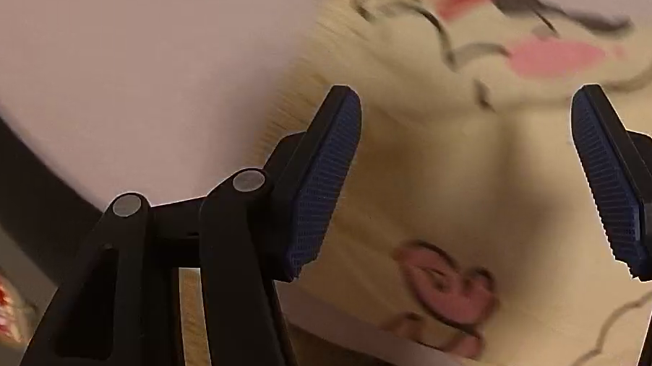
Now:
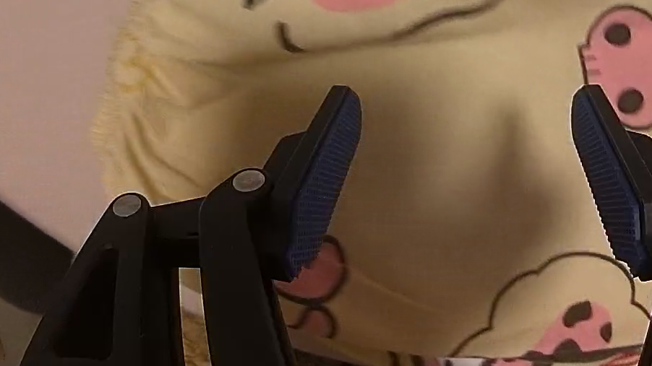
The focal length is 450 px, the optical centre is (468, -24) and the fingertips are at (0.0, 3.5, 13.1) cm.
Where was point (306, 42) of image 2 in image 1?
[498, 102]
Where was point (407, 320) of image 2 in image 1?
[536, 343]
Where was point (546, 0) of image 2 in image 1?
out of view
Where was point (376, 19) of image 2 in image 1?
[556, 87]
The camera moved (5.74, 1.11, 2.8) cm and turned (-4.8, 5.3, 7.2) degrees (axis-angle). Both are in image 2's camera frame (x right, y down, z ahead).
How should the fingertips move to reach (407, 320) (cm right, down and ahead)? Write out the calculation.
Same point in image 1: (536, 343)
Lens distortion: too large to triangulate
Depth ≈ 13.7 cm
Right of the camera ≈ -2.4 cm
Down from the camera ≈ 13.6 cm
From the fingertips = (right, down, depth) - fingertips = (-2.4, 13.6, 13.7) - (0.0, 3.5, 13.1) = (-2.4, 10.1, 0.6) cm
Between the fingers? no
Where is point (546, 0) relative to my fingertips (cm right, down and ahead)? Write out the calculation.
Same point in image 1: out of view, so can't triangulate
Depth ≈ 20.9 cm
Right of the camera = (x - centre x) * depth / focal length = (546 - 468) * 20.9 / 450 = 3.6 cm
Down from the camera = (y - centre y) * depth / focal length = (0 - (-24)) * 20.9 / 450 = 1.1 cm
From the fingertips = (right, down, depth) - fingertips = (3.6, 1.1, 20.9) - (0.0, 3.5, 13.1) = (3.6, -2.4, 7.8) cm
Between the fingers? no
